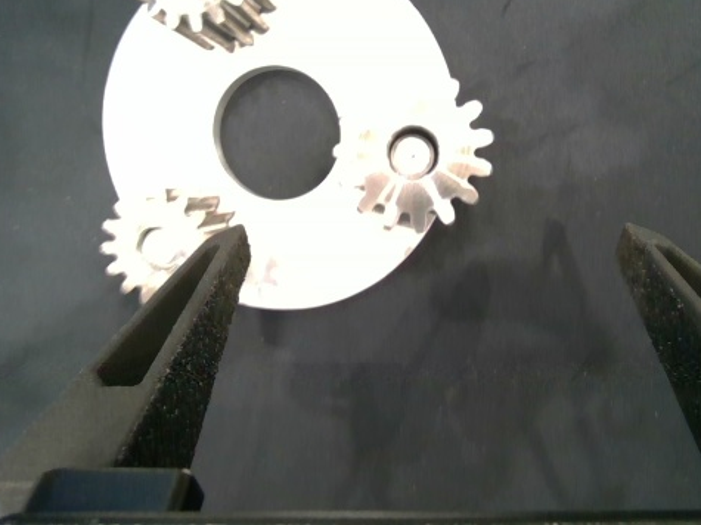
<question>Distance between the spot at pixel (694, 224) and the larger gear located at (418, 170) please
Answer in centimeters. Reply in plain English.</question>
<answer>The distance of the spot at pixel (694, 224) from the larger gear located at (418, 170) is about 11.0 cm.</answer>
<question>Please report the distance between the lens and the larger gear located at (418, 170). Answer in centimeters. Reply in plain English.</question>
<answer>The camera depth at the larger gear located at (418, 170) is 15.2 cm.</answer>
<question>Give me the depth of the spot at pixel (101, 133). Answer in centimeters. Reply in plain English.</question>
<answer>From the lens, the spot at pixel (101, 133) is about 20.3 cm away.</answer>
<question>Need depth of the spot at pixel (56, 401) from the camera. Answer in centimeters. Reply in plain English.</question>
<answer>In this image, the depth of the spot at pixel (56, 401) is roughly 7.8 cm.</answer>
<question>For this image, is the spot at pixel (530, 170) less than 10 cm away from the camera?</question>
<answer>Nope.</answer>
